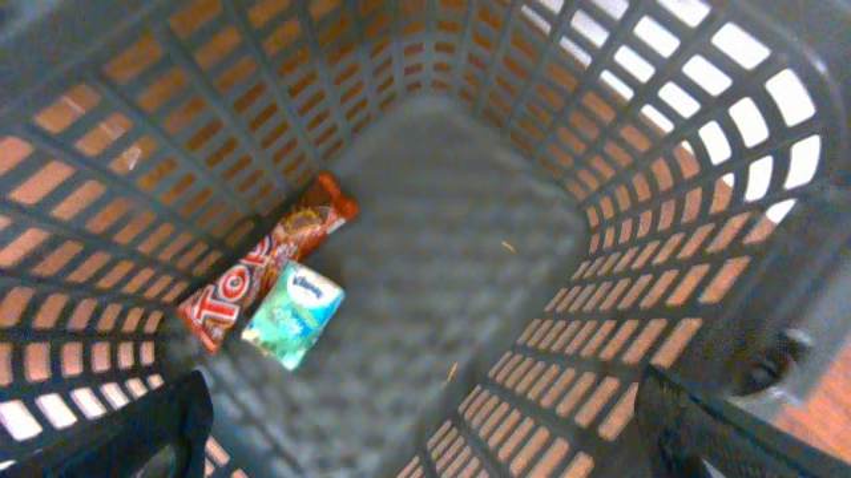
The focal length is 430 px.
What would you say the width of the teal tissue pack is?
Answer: 0.054 metres
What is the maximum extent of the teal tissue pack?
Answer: 0.076 metres
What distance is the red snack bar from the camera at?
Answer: 0.368 metres
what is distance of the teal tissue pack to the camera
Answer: 0.347 metres
